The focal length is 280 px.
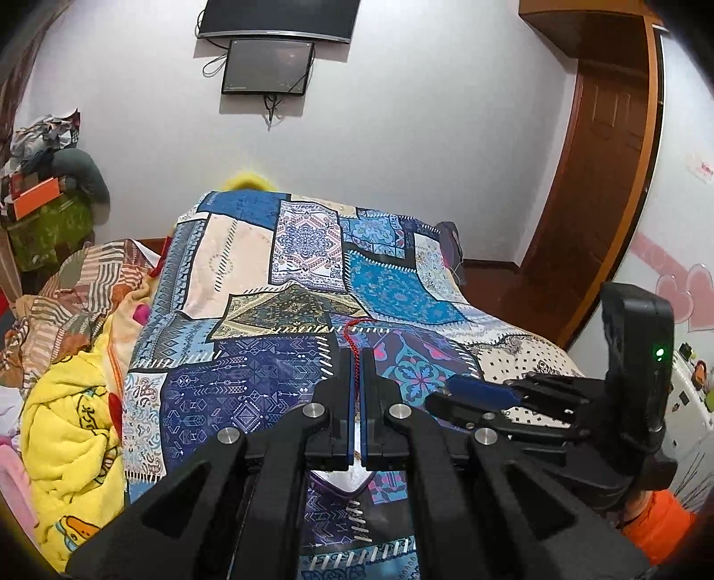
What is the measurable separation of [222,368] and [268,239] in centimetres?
41.1

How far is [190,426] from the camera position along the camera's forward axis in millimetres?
215

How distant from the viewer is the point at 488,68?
112.7 cm

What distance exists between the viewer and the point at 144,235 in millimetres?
1199

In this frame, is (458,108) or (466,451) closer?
(466,451)

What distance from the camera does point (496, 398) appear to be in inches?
6.32

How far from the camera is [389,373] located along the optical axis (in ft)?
1.031

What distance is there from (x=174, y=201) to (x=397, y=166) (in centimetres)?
124.2

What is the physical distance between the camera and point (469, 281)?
189.3cm

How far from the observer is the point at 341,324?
1.229 ft

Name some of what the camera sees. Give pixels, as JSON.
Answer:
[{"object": "red cord", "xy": [356, 358]}]

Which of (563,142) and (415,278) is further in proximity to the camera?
(563,142)

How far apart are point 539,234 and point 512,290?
52.3cm

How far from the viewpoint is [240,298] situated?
0.470 metres

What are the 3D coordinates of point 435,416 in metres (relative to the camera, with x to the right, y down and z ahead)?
(0.050, 0.084, 0.158)

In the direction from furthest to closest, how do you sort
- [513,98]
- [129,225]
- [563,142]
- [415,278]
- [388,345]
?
1. [563,142]
2. [513,98]
3. [129,225]
4. [415,278]
5. [388,345]

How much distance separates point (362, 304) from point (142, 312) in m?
0.444

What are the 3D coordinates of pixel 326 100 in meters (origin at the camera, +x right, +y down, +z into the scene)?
(-0.153, -0.921, 1.112)
